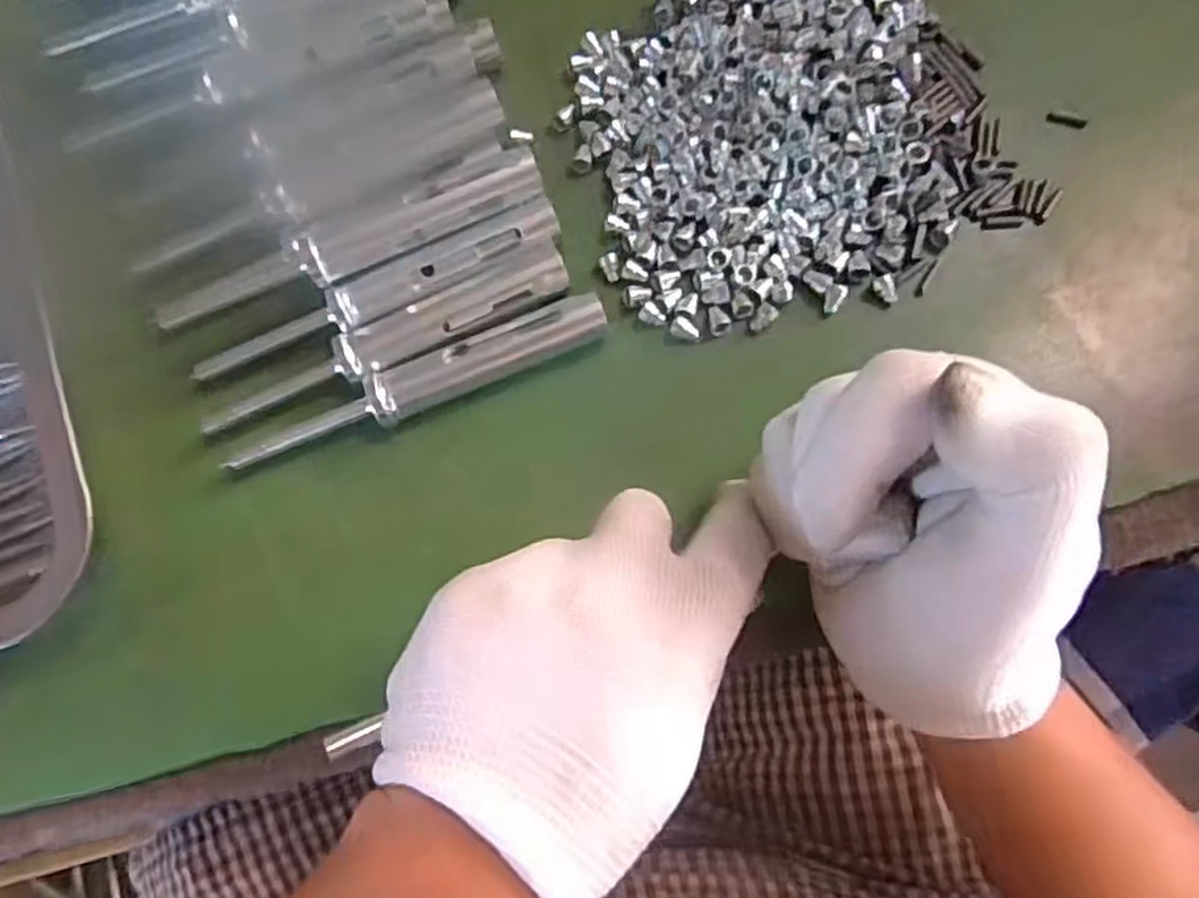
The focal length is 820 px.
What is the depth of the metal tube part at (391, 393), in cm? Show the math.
Edge pixels: (220, 466), (605, 310)
Actual size ≈ 14.8 cm
Size in the image = √((605 − 220)² + (466 − 310)²) = 415 px
Depth = focal length × actual size ÷ size in the image = 820 × 14.8 ÷ 415 = 29.2 cm
